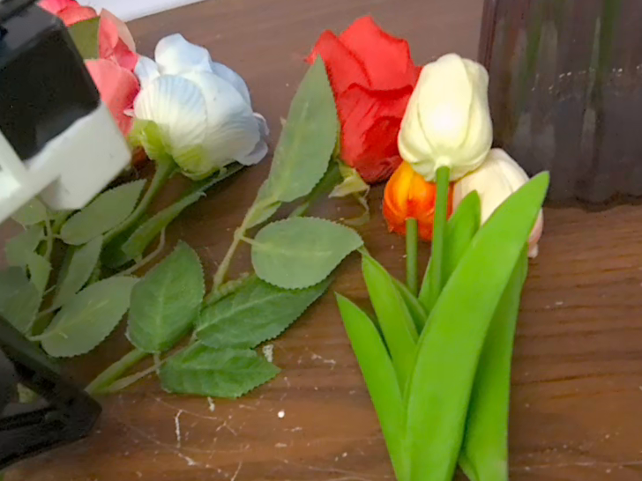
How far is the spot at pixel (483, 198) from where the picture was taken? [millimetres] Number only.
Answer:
243
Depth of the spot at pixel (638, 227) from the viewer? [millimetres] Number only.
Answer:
258
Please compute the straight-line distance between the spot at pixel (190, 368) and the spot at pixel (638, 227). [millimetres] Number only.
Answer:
196
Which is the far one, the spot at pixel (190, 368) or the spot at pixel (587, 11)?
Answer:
spot at pixel (190, 368)
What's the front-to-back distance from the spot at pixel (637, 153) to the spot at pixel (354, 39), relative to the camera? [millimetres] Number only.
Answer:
52
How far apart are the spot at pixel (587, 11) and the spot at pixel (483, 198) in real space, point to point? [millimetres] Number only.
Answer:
67
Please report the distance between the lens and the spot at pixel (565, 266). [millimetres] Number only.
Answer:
252
